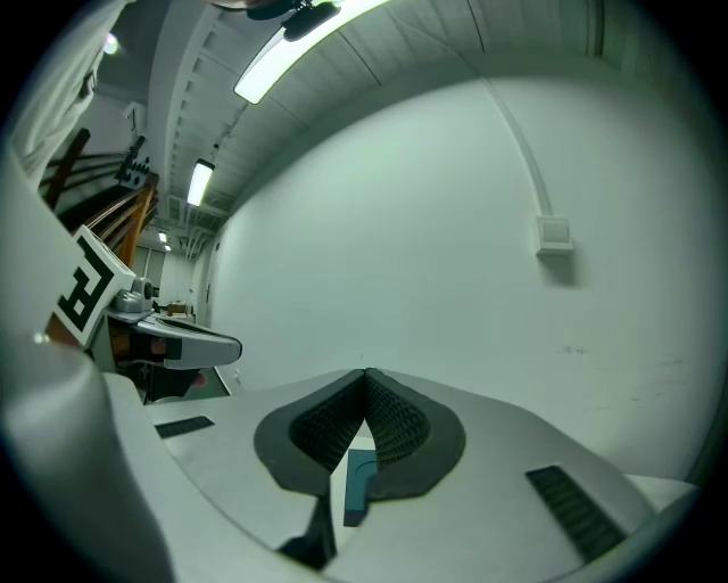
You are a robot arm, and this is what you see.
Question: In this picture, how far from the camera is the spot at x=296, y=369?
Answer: Close to 745 millimeters.

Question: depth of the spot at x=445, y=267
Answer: The camera is 440 millimeters from the spot at x=445, y=267.

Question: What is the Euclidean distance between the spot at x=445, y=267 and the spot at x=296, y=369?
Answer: Looks like 763 millimeters.

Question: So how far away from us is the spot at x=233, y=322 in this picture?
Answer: The spot at x=233, y=322 sits about 1381 millimeters away.

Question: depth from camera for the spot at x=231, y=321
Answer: 1422 millimeters or so.

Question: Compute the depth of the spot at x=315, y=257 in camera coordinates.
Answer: It's about 756 millimeters away.

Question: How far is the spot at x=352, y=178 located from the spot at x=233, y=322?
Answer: They're about 1584 millimeters apart.

